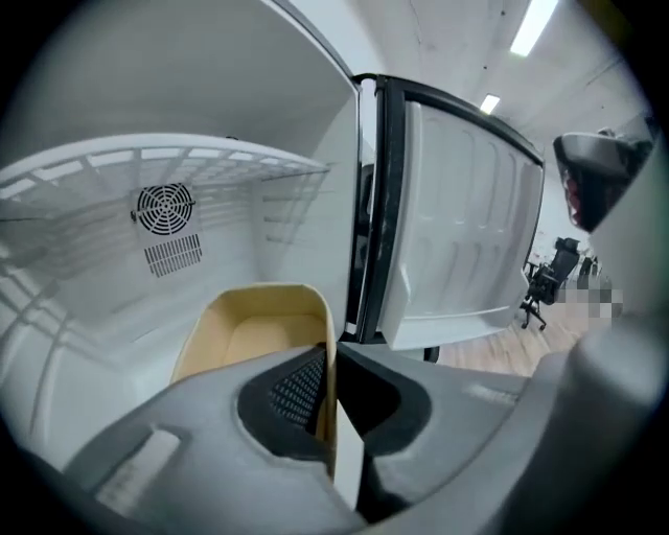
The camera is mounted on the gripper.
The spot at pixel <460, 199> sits 20 centimeters from the camera.
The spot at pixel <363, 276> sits 26 centimeters from the camera.
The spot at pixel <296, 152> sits 22 centimeters from the camera.
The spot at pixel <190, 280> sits 21 centimeters from the camera.
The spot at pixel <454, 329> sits 26 centimeters from the camera.
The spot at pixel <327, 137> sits 19 centimeters from the camera.
